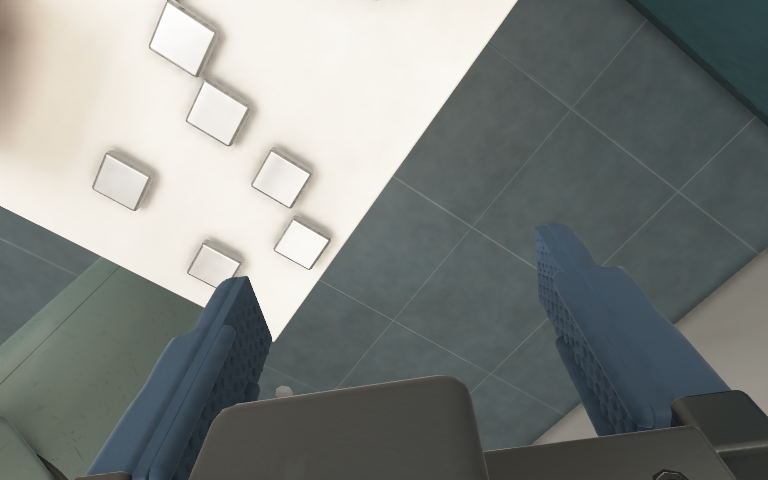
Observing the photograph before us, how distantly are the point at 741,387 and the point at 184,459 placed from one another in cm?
151.8

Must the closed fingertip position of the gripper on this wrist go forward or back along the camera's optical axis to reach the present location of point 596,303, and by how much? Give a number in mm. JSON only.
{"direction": "back", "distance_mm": 49}

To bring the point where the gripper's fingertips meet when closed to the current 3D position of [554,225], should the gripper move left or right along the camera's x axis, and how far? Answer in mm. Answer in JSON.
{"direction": "right", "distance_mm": 49}

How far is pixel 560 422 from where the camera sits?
167.1 centimetres

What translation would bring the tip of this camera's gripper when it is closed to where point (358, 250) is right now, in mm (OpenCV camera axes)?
(-79, 15, 1208)

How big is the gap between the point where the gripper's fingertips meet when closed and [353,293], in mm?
1290

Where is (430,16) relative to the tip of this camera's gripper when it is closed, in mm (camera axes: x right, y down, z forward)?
(27, -163, 148)

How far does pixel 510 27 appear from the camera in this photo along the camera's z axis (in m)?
1.089

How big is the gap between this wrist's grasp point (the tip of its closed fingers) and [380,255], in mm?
1216

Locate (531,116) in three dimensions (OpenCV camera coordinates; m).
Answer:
(0.376, -0.315, 1.183)

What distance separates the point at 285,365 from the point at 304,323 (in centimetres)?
19.4

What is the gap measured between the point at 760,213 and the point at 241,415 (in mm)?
1645

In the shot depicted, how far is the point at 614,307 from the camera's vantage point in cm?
10.4

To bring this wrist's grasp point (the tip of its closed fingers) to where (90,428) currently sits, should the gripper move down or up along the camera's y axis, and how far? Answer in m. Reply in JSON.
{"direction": "down", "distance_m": 0.272}

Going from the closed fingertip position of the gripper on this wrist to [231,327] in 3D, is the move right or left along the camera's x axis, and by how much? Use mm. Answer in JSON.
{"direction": "left", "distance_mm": 47}

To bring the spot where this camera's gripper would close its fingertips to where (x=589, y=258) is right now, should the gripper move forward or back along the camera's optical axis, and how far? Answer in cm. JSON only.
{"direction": "back", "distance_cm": 3.2}

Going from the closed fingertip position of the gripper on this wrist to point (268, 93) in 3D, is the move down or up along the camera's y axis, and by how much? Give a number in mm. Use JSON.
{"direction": "up", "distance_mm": 120}

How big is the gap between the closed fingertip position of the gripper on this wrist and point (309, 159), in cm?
21.6

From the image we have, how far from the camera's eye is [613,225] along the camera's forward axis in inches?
52.00

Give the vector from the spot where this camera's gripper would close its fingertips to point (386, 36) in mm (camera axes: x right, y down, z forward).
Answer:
(-2, -152, 154)
